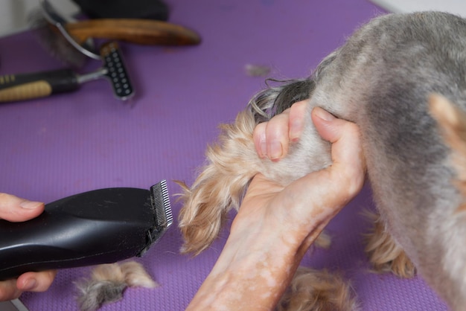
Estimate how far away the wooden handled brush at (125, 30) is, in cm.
125.2
